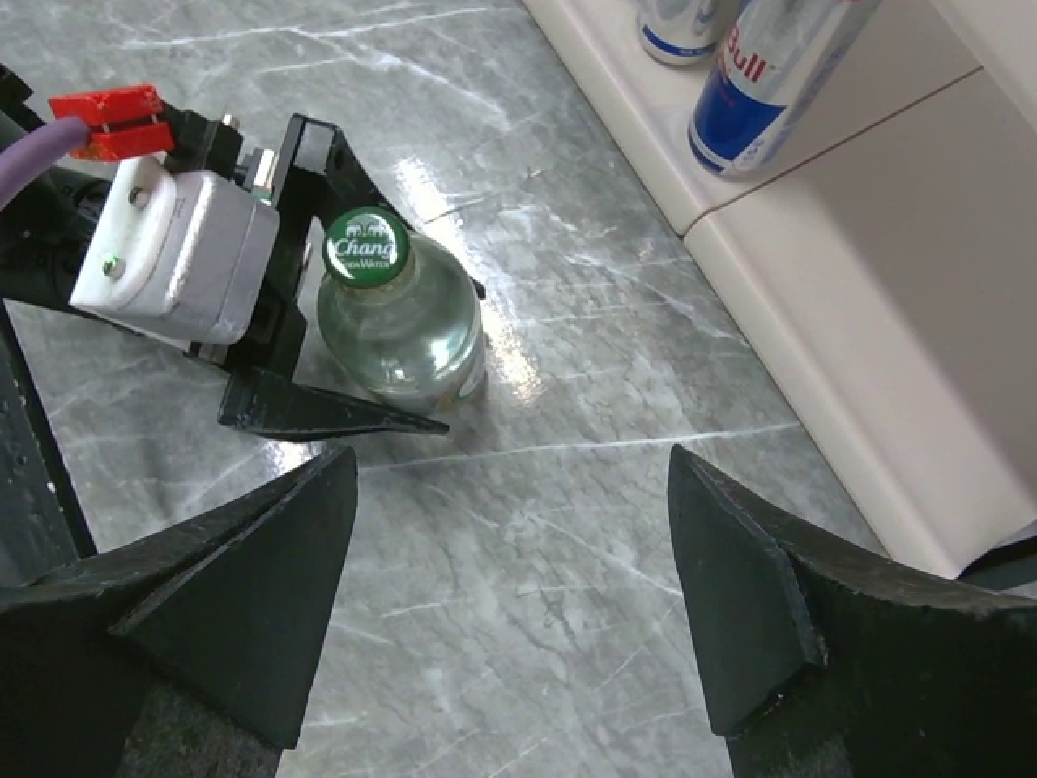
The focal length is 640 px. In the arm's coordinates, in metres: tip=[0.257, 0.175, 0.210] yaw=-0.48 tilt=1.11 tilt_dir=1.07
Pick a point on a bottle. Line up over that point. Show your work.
Bottle: at (397, 303)
Where the gripper would land: (510, 507)
Gap right in the image: about -0.037 m
Gap up in the image: about 0.060 m
Image right, in the arm's axes = (cos(yaw), sin(yaw)) = (cos(-0.48), sin(-0.48)) = (0.887, -0.462)
Image up, in the arm's axes = (-sin(yaw), cos(yaw)) = (0.462, 0.887)
Move = gap right * image right + gap up * image up = -0.037 * (0.887, -0.462) + 0.060 * (0.462, 0.887) = (-0.005, 0.070) m
Goal = tip + move = (0.257, 0.175) + (-0.005, 0.070) = (0.252, 0.245) m
Distance to move = sqrt((-0.005)^2 + 0.070^2) = 0.070 m
Lined up before the move (within 0.02 m)? 0.070 >= 0.02, so no
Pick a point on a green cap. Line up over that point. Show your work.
Green cap: at (368, 242)
Where the gripper would land: (510, 507)
Gap right in the image: about -0.043 m
Gap up in the image: about 0.072 m
Image right, in the arm's axes = (cos(yaw), sin(yaw)) = (cos(-0.48), sin(-0.48)) = (0.887, -0.462)
Image up, in the arm's axes = (-sin(yaw), cos(yaw)) = (0.462, 0.887)
Move = gap right * image right + gap up * image up = -0.043 * (0.887, -0.462) + 0.072 * (0.462, 0.887) = (-0.005, 0.084) m
Goal = tip + move = (0.257, 0.175) + (-0.005, 0.084) = (0.252, 0.259) m
Distance to move = sqrt((-0.005)^2 + 0.084^2) = 0.084 m
Lined up before the move (within 0.02 m)? 0.084 >= 0.02, so no
